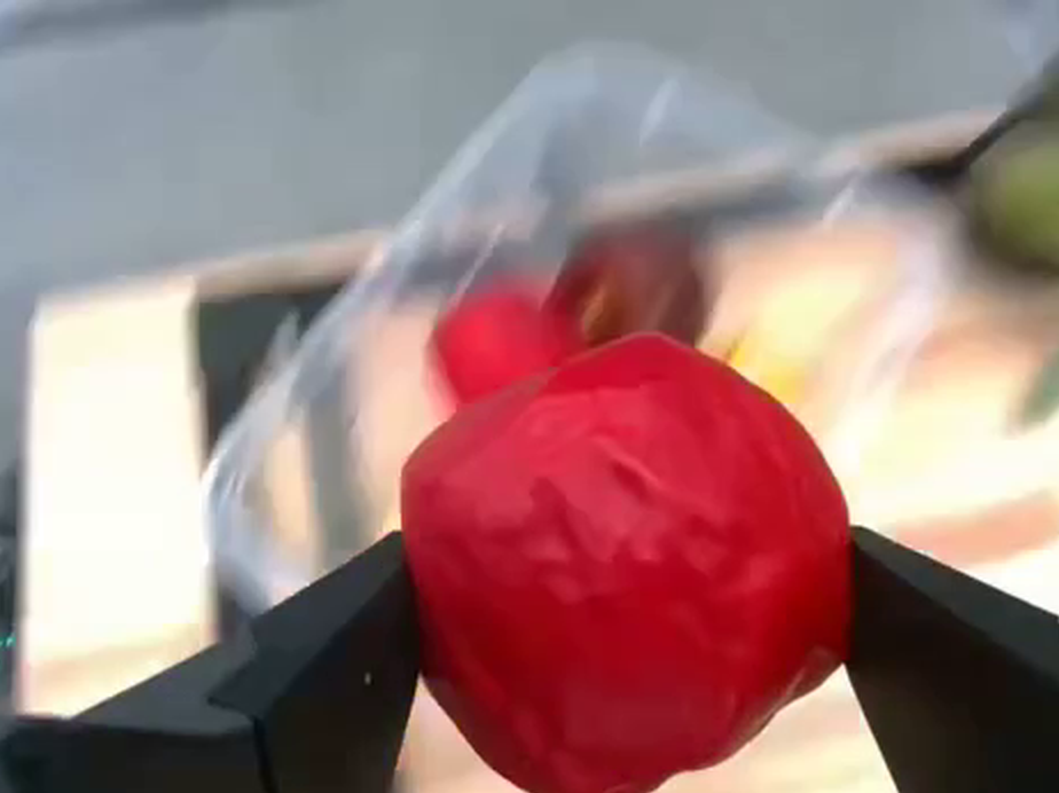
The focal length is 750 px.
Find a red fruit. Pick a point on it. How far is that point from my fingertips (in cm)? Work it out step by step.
Where the fingertips would meet: pixel (639, 549), depth ≈ 11.0 cm
Red fruit: pixel (629, 535), depth ≈ 8.2 cm
Ahead = object depth - fingertip depth = 8.2 - 11.0 = -2.8 cm
Right of the fingertips ≈ -0.4 cm
Down from the fingertips ≈ -0.6 cm
Distance = sqrt(ahead^2 + right^2 + down^2) = sqrt((-2.8)^2 + (-0.4)^2 + (-0.6)^2) = 2.9 cm
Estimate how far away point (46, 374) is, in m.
0.44
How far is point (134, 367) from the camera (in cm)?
43.9
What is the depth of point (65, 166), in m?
1.59
